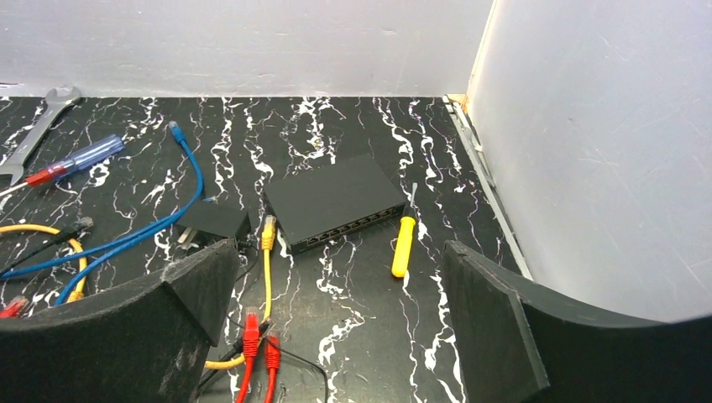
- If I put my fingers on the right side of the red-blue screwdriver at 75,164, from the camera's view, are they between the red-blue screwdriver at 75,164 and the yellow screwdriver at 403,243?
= yes
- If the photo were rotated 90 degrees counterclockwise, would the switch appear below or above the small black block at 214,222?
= above
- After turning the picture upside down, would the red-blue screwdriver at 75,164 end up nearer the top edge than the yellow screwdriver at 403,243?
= no
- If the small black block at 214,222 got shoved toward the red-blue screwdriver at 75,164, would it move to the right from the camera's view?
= no
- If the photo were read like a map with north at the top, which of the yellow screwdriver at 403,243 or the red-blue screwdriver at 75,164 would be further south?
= the yellow screwdriver
